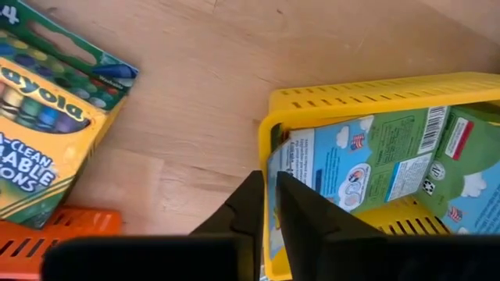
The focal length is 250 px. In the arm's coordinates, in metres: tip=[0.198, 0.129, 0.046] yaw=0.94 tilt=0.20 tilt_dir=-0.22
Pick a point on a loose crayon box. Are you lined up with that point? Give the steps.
Loose crayon box: at (47, 133)
Going straight down, the gripper lands at: (257, 118)
Error right in the image ~ -0.109 m
Error up in the image ~ 0.009 m (measured in the arm's xy plane; from this camera angle, the point appears below the landing spot)
Image right, in the arm's axes = (cos(yaw), sin(yaw)) = (cos(0.94), sin(0.94)) = (0.590, 0.808)
Image up, in the arm's axes = (-sin(yaw), cos(yaw)) = (-0.808, 0.590)
Move = error right * image right + error up * image up = -0.109 * (0.590, 0.808) + 0.009 * (-0.808, 0.590) = (-0.072, -0.083) m
Target = tip + move = (0.198, 0.129) + (-0.072, -0.083) = (0.126, 0.046) m
Distance to move = sqrt((-0.072)**2 + (-0.083)**2) = 0.110 m
Lined up (within 0.02 m)? 0.110 >= 0.02, so no
